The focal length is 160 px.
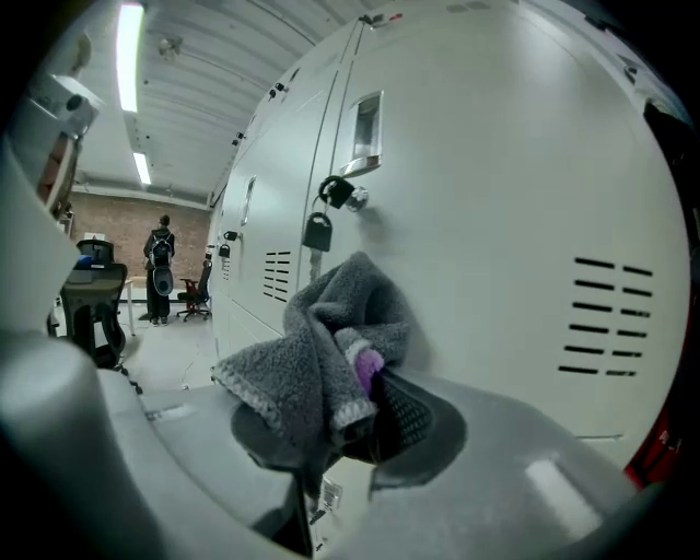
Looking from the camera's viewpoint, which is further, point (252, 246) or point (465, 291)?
point (252, 246)

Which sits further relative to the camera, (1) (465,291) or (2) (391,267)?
(2) (391,267)

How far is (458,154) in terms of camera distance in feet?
0.262

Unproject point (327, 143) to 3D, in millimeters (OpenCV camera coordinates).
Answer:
(-26, -153, 155)

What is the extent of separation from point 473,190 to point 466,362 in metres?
0.099

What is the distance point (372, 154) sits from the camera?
0.120 metres

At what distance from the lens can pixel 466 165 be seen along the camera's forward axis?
0.255 feet

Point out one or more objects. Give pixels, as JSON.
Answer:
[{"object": "pale grey locker door", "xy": [513, 186]}, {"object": "vent grille", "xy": [595, 317]}, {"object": "grey cloth", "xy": [324, 338]}]

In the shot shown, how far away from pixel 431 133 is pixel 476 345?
0.143 metres

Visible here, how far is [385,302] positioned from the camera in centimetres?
11.2

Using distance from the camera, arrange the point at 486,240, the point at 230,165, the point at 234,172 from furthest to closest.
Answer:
the point at 230,165, the point at 234,172, the point at 486,240

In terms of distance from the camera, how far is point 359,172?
0.127m

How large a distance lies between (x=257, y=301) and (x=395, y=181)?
245 mm

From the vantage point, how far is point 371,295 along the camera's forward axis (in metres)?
0.110

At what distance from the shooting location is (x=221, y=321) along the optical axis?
42.4 cm

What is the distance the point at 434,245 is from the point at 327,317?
0.256 ft

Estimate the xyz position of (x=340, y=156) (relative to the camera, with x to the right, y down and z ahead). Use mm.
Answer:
(-10, -121, 142)

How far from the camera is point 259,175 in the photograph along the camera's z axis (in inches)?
10.86
